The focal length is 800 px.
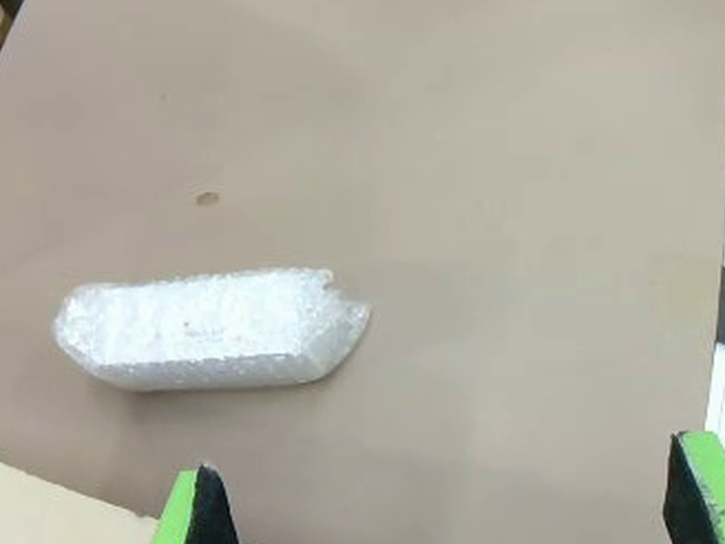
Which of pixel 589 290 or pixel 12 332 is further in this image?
pixel 12 332

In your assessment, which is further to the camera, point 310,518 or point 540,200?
point 540,200

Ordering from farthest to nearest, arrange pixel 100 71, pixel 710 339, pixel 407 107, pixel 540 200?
pixel 100 71, pixel 407 107, pixel 540 200, pixel 710 339

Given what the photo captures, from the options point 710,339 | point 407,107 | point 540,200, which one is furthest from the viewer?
point 407,107

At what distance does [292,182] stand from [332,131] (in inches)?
1.84

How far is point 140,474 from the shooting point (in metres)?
0.511

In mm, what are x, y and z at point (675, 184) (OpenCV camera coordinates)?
(212, -58, 513)

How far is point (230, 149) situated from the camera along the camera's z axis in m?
0.571

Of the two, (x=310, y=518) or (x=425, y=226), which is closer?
(x=310, y=518)

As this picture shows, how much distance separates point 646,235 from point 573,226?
0.163 feet

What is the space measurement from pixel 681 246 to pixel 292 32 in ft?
1.074

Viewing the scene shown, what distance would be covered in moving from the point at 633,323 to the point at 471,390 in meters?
0.112

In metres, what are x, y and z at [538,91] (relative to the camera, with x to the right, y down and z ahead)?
(0.124, -0.128, 0.548)

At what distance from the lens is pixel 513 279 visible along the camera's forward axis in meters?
0.511

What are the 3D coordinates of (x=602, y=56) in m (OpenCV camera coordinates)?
(0.174, -0.156, 0.549)

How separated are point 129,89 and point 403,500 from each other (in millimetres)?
373

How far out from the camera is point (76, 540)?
38.6 centimetres

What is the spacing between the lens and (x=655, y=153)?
1.711 feet

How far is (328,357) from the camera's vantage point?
0.479 m

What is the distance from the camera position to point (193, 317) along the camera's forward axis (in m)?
0.454

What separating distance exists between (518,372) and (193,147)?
284 millimetres

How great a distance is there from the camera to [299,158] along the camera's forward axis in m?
0.561

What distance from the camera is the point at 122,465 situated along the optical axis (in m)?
0.514
